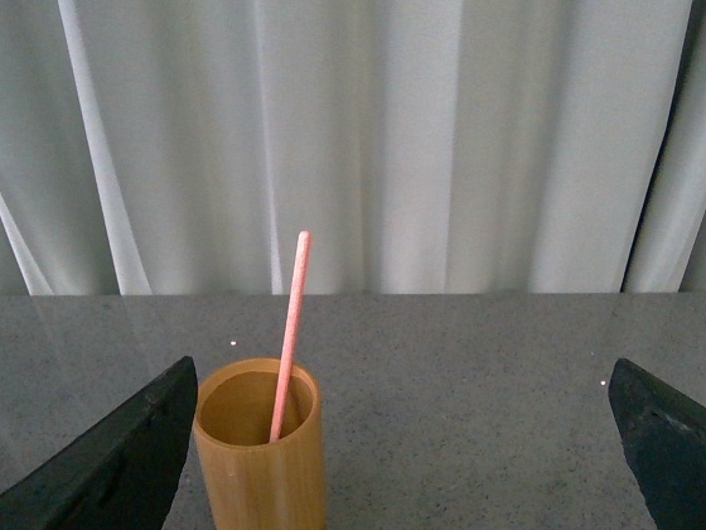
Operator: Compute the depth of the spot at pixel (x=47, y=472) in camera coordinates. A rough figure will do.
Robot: 7 cm.
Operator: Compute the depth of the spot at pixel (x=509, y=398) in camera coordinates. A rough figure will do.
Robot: 49 cm.
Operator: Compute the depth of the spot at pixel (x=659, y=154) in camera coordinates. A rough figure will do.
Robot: 58 cm.
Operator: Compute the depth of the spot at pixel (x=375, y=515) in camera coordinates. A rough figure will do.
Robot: 38 cm.
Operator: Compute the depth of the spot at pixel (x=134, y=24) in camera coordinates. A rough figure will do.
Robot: 49 cm.
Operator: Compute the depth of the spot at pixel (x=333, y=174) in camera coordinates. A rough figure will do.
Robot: 58 cm.
